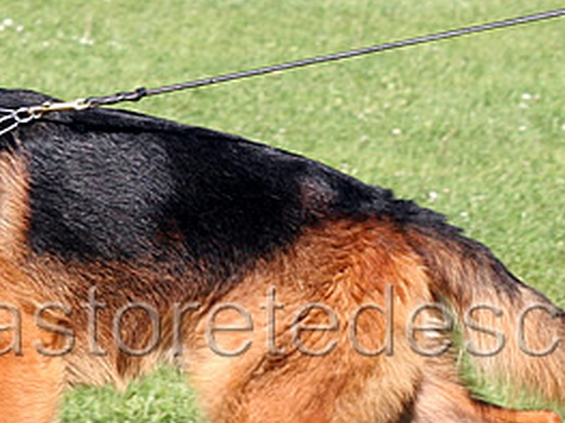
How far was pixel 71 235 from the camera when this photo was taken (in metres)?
10.0

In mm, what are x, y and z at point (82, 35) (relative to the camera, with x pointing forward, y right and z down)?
(27796, -1609, -1420)

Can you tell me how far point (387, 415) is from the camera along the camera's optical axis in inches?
400

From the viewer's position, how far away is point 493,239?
18.2 metres

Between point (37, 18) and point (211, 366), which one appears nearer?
point (211, 366)

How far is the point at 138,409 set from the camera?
13.9 m

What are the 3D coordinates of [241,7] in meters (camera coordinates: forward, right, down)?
(30.65, -0.36, -1.81)

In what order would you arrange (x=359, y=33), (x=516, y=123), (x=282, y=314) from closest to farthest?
(x=282, y=314)
(x=516, y=123)
(x=359, y=33)

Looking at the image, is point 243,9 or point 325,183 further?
point 243,9

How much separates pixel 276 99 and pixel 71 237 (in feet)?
46.7

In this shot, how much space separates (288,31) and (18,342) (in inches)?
750

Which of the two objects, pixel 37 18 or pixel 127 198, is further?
pixel 37 18

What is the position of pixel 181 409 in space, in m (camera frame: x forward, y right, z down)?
(13.96, -0.41, 0.80)

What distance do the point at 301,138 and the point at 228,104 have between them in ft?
6.04

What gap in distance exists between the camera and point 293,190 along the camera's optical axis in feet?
33.5

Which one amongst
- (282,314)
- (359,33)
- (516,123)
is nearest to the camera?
(282,314)

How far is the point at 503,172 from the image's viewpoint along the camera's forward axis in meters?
20.7

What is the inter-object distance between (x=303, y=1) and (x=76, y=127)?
21.0m

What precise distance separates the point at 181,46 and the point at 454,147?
19.3 feet

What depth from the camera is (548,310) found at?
34.3 feet

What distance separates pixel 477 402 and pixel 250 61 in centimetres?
1620

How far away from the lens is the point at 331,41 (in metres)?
27.9

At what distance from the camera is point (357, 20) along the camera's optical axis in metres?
29.4
